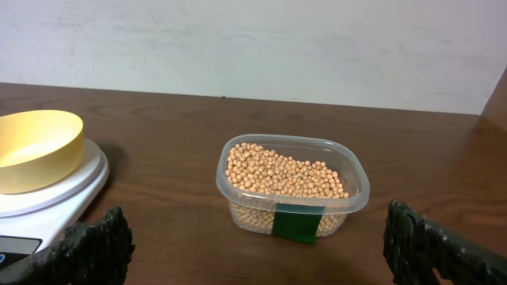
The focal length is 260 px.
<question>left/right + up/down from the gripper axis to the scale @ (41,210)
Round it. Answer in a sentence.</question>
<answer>The sideways and vertical offset from the gripper's axis to the scale @ (41,210) is 0.22 m left and 0.11 m down.</answer>
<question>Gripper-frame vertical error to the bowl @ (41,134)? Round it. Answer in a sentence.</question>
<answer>The up/down offset of the bowl @ (41,134) from the tool axis, in the end effector's frame, is 0.05 m down.</answer>
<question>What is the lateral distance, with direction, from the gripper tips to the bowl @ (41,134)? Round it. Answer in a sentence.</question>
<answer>I need to move sideways to line up with the bowl @ (41,134), and the move is 0.27 m left.</answer>
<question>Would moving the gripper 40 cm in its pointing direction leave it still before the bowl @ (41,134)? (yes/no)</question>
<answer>No</answer>
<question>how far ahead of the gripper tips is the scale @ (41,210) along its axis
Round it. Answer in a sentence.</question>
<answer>The fingertips would come level with the scale @ (41,210) after a forward move of 0.14 m.</answer>
